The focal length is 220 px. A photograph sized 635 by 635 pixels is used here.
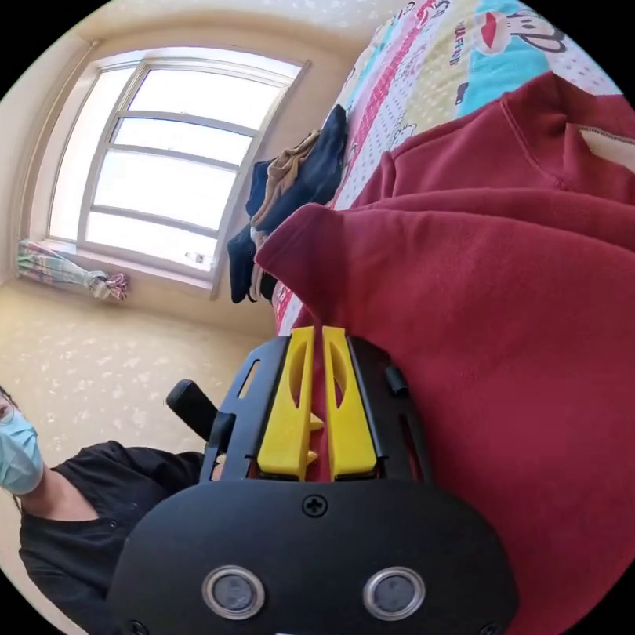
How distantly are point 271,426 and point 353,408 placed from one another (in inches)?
1.16

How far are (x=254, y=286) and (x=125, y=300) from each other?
1.643 metres

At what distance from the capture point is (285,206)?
56.6cm

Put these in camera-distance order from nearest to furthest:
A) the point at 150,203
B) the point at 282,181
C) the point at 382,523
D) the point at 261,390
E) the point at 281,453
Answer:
the point at 382,523
the point at 281,453
the point at 261,390
the point at 282,181
the point at 150,203

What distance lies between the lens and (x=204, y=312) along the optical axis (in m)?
1.773

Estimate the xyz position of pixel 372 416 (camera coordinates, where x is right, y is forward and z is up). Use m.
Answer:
(0.019, 0.070, -0.034)

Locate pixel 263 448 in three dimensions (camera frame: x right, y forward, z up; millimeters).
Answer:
(-17, 60, -41)

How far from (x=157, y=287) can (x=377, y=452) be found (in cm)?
205.5

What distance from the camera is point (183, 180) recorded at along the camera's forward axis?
1.427 m

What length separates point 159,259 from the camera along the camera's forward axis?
159.1 centimetres

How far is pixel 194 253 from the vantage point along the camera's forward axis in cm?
166.1

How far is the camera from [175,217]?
153.5cm

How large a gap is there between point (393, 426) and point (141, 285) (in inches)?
83.65

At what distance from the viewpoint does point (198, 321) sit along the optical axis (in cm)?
179.9

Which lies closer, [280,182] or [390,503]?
[390,503]

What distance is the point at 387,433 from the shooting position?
0.211 feet

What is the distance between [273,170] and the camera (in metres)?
0.514

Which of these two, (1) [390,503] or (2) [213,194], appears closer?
(1) [390,503]

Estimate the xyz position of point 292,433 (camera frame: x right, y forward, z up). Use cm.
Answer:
(-0.8, 6.5, -3.8)

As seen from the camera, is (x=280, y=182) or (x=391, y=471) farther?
(x=280, y=182)

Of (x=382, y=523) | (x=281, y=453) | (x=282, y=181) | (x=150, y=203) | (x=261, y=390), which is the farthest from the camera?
(x=150, y=203)

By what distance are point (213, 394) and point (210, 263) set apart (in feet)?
3.608

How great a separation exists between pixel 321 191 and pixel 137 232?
1935 mm
